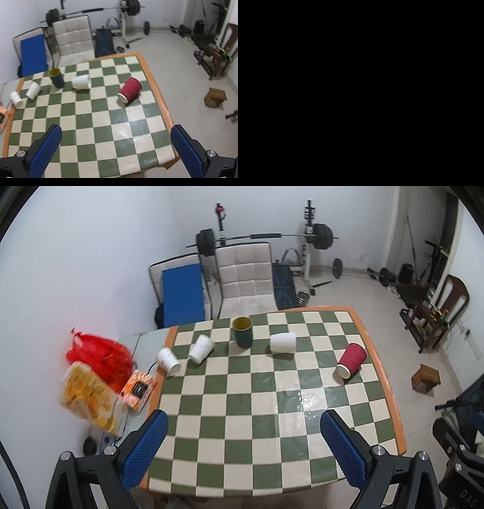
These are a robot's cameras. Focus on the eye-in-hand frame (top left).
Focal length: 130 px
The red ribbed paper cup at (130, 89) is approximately 7.4 cm in width.
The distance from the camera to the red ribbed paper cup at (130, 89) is 60.8 cm.
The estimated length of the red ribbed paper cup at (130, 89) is 12.7 cm.
